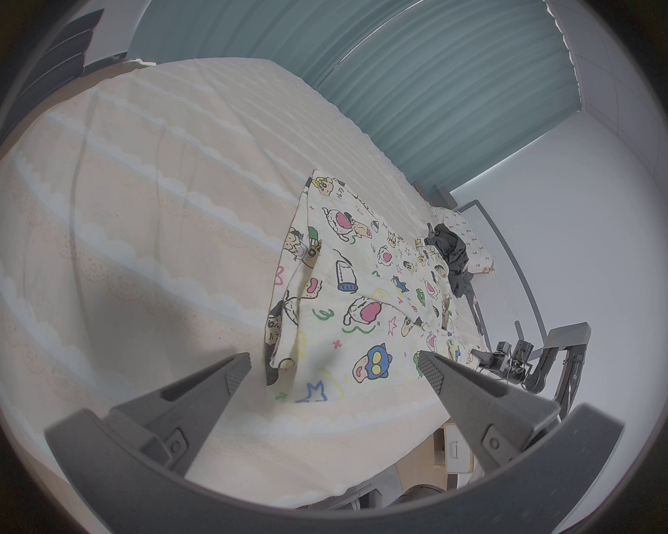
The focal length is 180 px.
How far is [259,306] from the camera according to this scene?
0.451 feet

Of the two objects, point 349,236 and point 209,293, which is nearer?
point 209,293

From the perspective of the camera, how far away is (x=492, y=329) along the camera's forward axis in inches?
38.61

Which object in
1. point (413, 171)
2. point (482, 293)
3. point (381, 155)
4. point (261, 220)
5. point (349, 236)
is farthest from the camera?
point (413, 171)

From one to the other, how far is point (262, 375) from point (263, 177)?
21.7cm

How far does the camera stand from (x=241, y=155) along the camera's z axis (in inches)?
7.72

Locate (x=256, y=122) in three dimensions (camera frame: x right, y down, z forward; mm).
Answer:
(-136, -258, 254)

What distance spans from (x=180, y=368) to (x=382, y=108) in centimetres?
165.2

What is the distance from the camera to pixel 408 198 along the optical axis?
34.71 inches

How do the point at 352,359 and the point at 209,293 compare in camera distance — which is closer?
the point at 209,293

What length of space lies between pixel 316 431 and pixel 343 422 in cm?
3.0

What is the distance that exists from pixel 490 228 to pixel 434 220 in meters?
0.63

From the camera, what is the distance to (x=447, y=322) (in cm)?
42.1

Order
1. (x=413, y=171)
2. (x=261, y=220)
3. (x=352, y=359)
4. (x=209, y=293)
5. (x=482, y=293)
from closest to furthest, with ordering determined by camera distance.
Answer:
(x=209, y=293), (x=352, y=359), (x=261, y=220), (x=482, y=293), (x=413, y=171)

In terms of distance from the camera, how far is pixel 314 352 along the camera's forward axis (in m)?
0.13

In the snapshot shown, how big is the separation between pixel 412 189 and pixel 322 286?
139.4 cm

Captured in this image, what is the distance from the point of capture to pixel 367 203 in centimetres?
41.1

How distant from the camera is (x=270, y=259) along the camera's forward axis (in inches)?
6.50

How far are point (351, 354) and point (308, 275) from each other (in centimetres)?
8.4

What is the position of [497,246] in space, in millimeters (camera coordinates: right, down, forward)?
(1379, -172, 1177)

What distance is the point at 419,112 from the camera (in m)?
1.05

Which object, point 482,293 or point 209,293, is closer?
point 209,293

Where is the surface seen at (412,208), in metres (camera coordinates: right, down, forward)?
(0.376, -0.277, 0.791)
